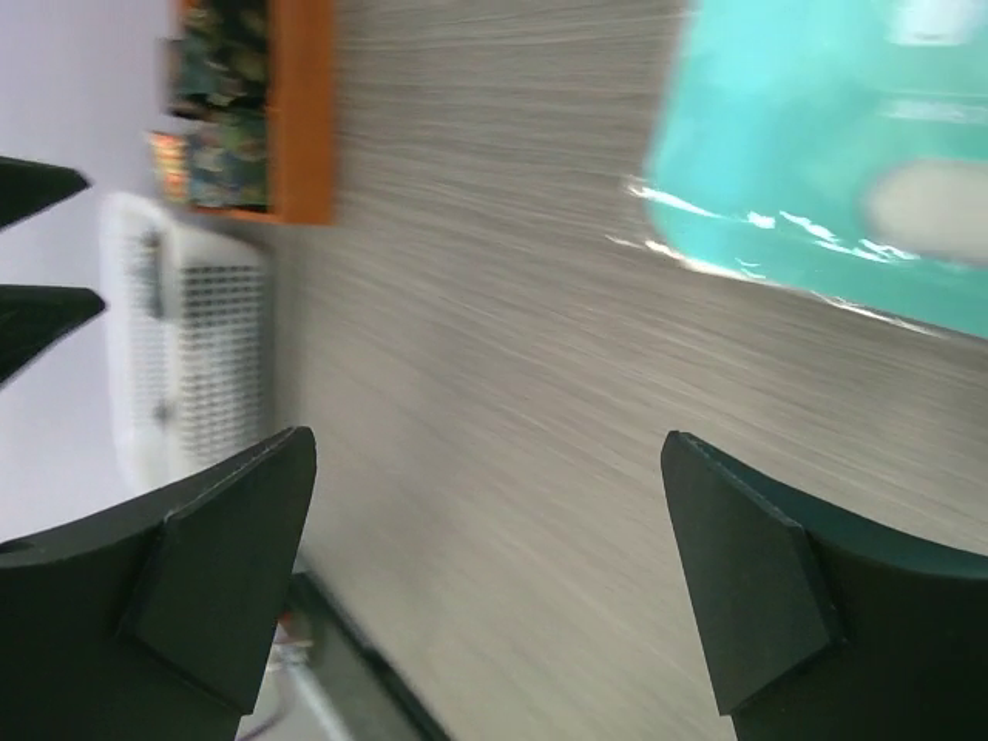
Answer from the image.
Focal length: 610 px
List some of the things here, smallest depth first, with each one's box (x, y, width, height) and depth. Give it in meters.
- teal plastic packet: [634, 0, 354, 337]; 0.207 m
- white plastic basket: [100, 193, 172, 298]; 0.555 m

